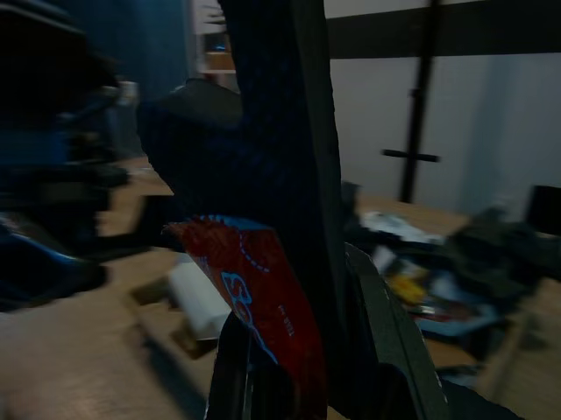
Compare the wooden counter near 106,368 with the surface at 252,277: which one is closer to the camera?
The nearer one is the surface at 252,277.
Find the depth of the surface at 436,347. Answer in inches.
About 10.2 in.
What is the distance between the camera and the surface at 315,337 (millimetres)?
The camera is 67 mm from the surface at 315,337.
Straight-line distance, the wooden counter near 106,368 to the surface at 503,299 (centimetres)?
Approximately 34.0 cm.
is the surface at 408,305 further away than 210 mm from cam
Yes
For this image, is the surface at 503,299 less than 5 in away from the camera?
No
